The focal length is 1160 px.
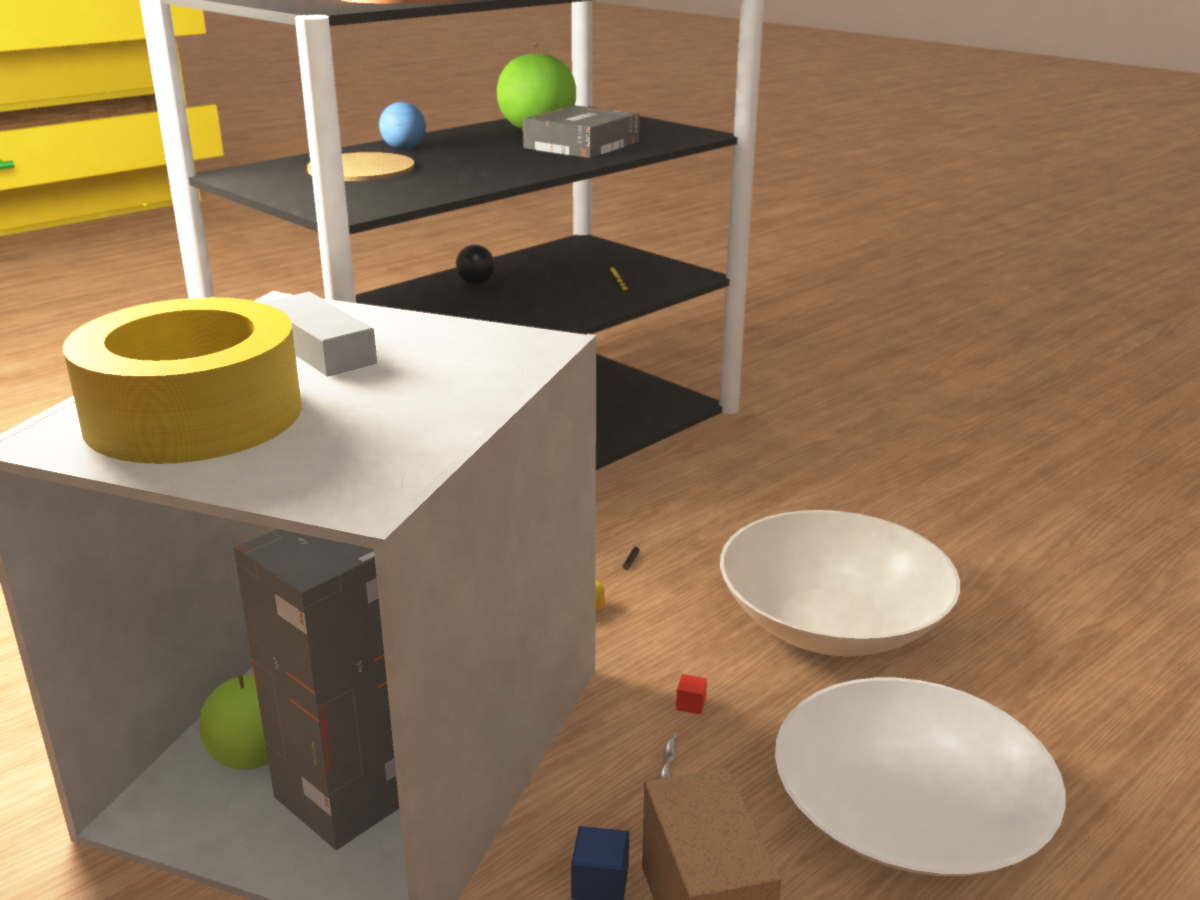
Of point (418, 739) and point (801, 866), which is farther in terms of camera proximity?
point (801, 866)

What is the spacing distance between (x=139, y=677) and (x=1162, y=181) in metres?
2.141

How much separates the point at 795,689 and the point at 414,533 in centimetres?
40.4

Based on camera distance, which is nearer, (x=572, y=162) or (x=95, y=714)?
(x=95, y=714)

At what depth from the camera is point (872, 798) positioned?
0.743 meters

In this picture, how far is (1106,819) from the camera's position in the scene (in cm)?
73.2

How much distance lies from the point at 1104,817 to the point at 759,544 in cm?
33.4

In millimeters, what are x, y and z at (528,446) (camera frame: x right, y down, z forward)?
(-41, -2, 665)

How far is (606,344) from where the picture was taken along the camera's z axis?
1.461 m

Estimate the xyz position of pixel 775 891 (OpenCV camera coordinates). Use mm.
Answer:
(92, 230, 604)

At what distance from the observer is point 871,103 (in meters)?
2.971

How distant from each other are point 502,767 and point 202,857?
0.610 feet

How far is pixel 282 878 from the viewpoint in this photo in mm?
680

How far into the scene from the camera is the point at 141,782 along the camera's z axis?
0.751 m

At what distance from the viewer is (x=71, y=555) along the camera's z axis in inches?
26.26

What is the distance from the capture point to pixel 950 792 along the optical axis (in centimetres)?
74.8

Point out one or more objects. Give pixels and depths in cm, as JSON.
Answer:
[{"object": "box", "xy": [581, 131], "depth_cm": 105.1}]
